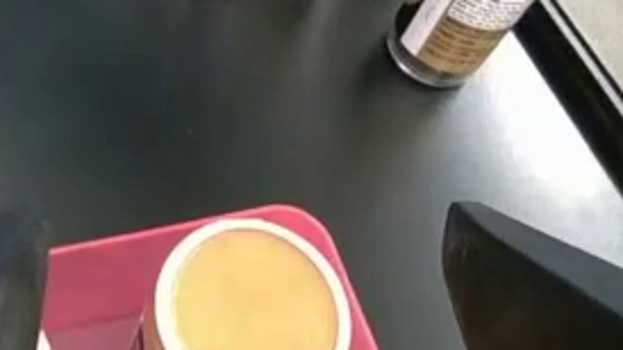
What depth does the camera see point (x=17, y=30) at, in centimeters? 37.8 centimeters
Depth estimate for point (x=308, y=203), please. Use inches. 15.1 inches
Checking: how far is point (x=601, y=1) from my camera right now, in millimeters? 2108 millimeters
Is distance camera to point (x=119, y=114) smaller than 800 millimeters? yes
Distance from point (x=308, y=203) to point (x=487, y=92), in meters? 0.154 meters
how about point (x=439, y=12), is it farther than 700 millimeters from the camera no
